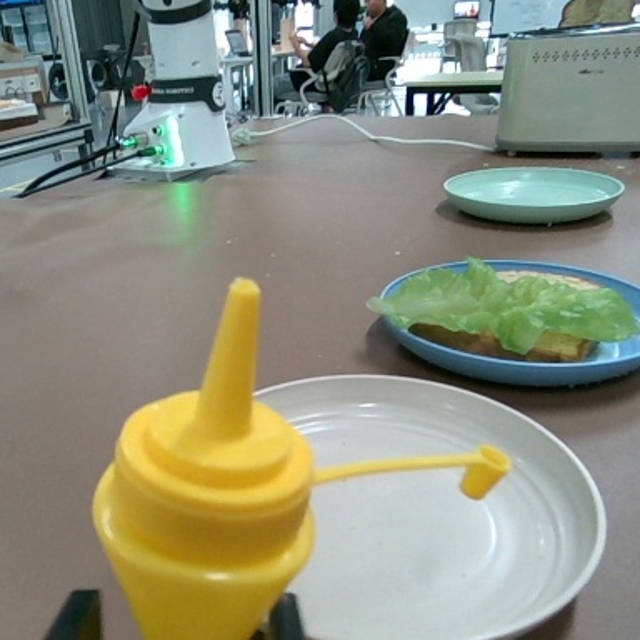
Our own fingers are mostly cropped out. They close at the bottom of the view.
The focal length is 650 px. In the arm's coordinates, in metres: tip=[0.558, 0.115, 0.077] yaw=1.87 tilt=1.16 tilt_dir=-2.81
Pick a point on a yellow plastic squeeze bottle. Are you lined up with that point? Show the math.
Yellow plastic squeeze bottle: pixel (204, 524)
Where the gripper would land, going straight down: (186, 627)
Offset right in the image ~ 0.011 m
Offset up in the image ~ -0.026 m, after correcting for the viewing angle (in raw pixels, the point is above the landing spot)
Image right, in the arm's axes = (cos(yaw), sin(yaw)) = (cos(1.87), sin(1.87)) = (-0.295, 0.956)
Image up, in the arm's axes = (-sin(yaw), cos(yaw)) = (-0.956, -0.295)
Move = offset right * image right + offset up * image up = 0.011 * (-0.295, 0.956) + (-0.026) * (-0.956, -0.295) = (0.022, 0.018) m
Goal = tip + move = (0.558, 0.115) + (0.022, 0.018) = (0.580, 0.133) m
Length of the move = sqrt(0.022**2 + 0.018**2) = 0.028 m
Lined up (within 0.02 m)? 0.028 >= 0.02, so no
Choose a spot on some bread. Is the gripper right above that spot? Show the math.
Bread: pixel (555, 347)
Where the gripper would land, going straight down: (186, 627)
Offset right in the image ~ 0.222 m
Offset up in the image ~ 0.259 m
Image right, in the arm's axes = (cos(yaw), sin(yaw)) = (cos(1.87), sin(1.87)) = (-0.295, 0.956)
Image up, in the arm's axes = (-sin(yaw), cos(yaw)) = (-0.956, -0.295)
Move = offset right * image right + offset up * image up = 0.222 * (-0.295, 0.956) + 0.259 * (-0.956, -0.295) = (-0.313, 0.136) m
Goal = tip + move = (0.558, 0.115) + (-0.313, 0.136) = (0.245, 0.251) m
Length of the move = sqrt((-0.313)**2 + 0.136**2) = 0.341 m
Lined up (within 0.02 m)? 0.341 >= 0.02, so no
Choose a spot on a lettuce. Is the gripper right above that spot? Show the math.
Lettuce: pixel (470, 299)
Where the gripper would land, going straight down: (186, 627)
Offset right in the image ~ 0.179 m
Offset up in the image ~ 0.303 m
Image right, in the arm's axes = (cos(yaw), sin(yaw)) = (cos(1.87), sin(1.87)) = (-0.295, 0.956)
Image up, in the arm's axes = (-sin(yaw), cos(yaw)) = (-0.956, -0.295)
Move = offset right * image right + offset up * image up = 0.179 * (-0.295, 0.956) + 0.303 * (-0.956, -0.295) = (-0.342, 0.082) m
Goal = tip + move = (0.558, 0.115) + (-0.342, 0.082) = (0.216, 0.197) m
Length of the move = sqrt((-0.342)**2 + 0.082**2) = 0.352 m
Lined up (within 0.02 m)? 0.352 >= 0.02, so no
